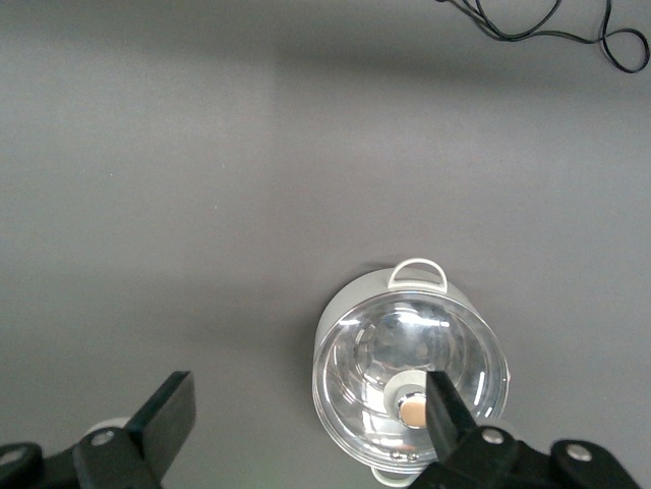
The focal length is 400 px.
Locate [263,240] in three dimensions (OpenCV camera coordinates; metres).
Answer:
(-0.097, -0.008, 0.595)

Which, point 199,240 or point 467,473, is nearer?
point 467,473

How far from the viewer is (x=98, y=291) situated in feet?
2.020

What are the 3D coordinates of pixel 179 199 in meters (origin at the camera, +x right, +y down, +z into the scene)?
(-0.223, -0.070, 0.589)

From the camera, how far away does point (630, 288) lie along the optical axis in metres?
0.589

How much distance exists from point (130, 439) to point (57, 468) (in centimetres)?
1.7

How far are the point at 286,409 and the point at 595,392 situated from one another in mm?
493

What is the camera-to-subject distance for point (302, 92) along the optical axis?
0.561 meters

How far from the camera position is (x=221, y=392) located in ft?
2.087

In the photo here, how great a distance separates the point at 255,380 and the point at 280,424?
85 mm

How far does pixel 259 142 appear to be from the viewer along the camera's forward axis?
0.573 meters

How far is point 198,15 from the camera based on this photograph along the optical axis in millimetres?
548

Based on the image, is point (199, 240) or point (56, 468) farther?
point (199, 240)

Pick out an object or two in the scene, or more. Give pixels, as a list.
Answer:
- glass lid (413,376)

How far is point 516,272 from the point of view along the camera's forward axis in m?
0.591

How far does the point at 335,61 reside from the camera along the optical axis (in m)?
0.553

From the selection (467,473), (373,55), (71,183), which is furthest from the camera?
(71,183)

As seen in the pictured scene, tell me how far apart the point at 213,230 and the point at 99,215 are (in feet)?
0.581
